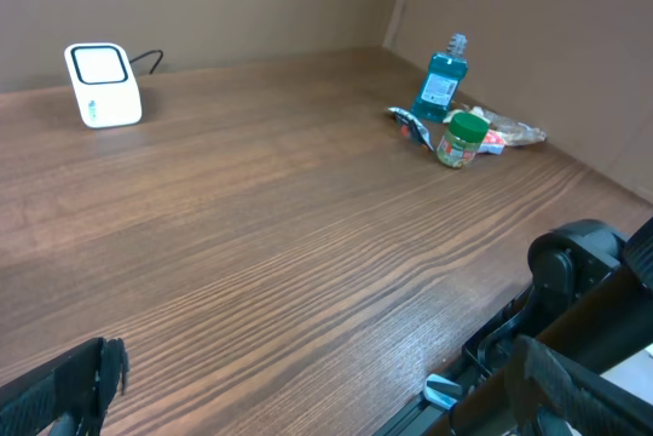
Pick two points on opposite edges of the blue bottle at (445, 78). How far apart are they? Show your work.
Actual span ≈ 6.5 cm
Opposite edges: (428, 70), (457, 84)
Span in the image = sqrt((457 - 428)^2 + (84 - 70)^2) = 32 px
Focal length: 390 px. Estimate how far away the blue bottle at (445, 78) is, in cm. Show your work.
Depth = focal length * actual span / span in the image = 390 * 6.5 / 32 = 79.2 cm
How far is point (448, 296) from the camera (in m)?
0.496
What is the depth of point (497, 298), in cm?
50.8
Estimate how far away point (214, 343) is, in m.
0.398
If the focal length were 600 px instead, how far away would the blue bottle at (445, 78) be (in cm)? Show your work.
Depth = focal length * actual span / span in the image = 600 * 6.5 / 32 = 121.9 cm
